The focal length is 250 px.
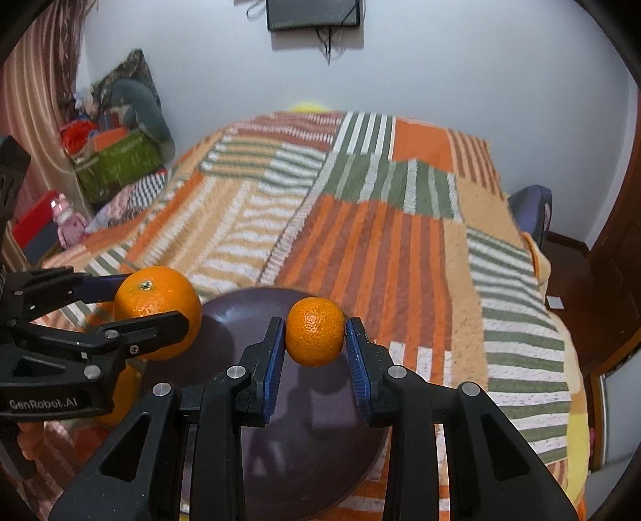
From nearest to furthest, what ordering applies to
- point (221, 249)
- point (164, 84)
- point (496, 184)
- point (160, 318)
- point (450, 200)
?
point (160, 318), point (221, 249), point (450, 200), point (496, 184), point (164, 84)

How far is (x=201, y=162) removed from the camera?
1.185ft

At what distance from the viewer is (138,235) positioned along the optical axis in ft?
0.856

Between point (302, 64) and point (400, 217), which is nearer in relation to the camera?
point (400, 217)

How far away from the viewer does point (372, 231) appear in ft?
0.905

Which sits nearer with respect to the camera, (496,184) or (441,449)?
(441,449)

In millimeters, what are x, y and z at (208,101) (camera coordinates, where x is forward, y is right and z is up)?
(1029, -564, 885)

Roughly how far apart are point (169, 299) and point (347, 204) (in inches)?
9.38

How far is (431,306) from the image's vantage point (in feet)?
0.671

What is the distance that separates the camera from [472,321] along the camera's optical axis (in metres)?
0.188

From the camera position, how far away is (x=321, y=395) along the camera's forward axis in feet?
0.513

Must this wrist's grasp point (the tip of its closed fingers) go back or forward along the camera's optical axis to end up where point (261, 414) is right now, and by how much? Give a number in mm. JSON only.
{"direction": "back", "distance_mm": 64}

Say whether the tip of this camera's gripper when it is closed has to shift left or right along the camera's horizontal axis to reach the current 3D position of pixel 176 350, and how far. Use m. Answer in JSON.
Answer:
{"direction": "left", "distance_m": 0.085}

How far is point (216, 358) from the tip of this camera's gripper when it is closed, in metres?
0.100

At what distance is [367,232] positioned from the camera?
0.274 metres

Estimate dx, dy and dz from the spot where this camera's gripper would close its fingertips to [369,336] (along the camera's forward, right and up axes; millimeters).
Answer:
(62, 44, -20)

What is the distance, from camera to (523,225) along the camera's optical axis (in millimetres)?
869

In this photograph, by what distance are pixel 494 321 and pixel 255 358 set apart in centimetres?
21.8

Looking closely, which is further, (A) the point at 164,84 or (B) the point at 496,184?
(A) the point at 164,84

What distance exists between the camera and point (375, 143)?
1.281 ft

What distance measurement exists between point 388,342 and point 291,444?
0.107 metres

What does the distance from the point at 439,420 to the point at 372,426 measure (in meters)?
0.022

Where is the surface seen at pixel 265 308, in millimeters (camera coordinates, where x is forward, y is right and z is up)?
(208, -41, -37)

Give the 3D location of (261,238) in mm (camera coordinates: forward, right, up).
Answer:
(278, -59, 31)

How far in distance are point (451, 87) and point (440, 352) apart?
1176 mm

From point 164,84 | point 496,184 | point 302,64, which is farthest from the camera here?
point 164,84

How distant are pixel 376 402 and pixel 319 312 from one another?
50mm
